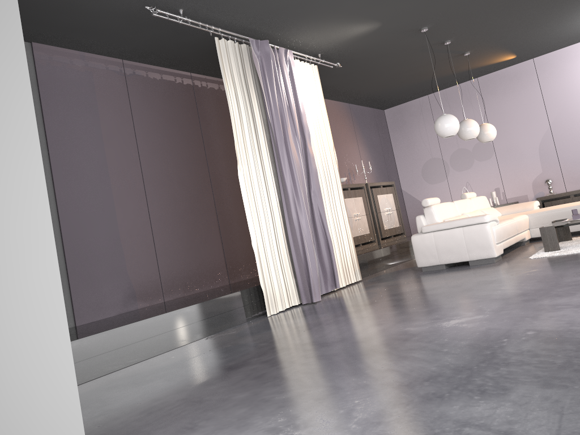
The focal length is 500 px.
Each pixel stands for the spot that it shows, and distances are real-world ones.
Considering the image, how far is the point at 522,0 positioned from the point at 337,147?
372 cm

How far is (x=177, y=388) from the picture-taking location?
2.79 m

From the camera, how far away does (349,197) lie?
7999mm

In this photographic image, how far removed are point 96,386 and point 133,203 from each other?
2.35 m

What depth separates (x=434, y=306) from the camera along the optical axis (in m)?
3.68

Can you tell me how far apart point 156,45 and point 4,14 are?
353 cm

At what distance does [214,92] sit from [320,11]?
1953 millimetres

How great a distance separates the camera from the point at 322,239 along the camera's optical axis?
18.4 ft

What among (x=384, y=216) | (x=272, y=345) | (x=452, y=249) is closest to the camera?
(x=272, y=345)

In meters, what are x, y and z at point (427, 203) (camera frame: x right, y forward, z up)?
(1.72, 6.29, -0.13)

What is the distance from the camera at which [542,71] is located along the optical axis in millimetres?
8897

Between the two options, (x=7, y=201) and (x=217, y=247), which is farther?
(x=217, y=247)

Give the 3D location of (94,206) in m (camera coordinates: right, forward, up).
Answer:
(-1.92, 4.91, -0.13)

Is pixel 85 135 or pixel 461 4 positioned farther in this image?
pixel 461 4

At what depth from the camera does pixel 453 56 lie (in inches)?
311

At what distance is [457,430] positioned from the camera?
158 cm

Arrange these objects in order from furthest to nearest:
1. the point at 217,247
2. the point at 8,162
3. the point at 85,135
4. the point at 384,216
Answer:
the point at 384,216 → the point at 217,247 → the point at 85,135 → the point at 8,162

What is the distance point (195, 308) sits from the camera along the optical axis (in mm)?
4342

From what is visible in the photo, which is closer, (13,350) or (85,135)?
(13,350)

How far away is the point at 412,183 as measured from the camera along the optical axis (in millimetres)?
10444

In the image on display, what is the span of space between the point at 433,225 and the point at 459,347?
3.49 m

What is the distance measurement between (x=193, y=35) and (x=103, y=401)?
379 cm

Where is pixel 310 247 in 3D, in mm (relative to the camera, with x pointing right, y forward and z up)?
(211, 5261, -578)
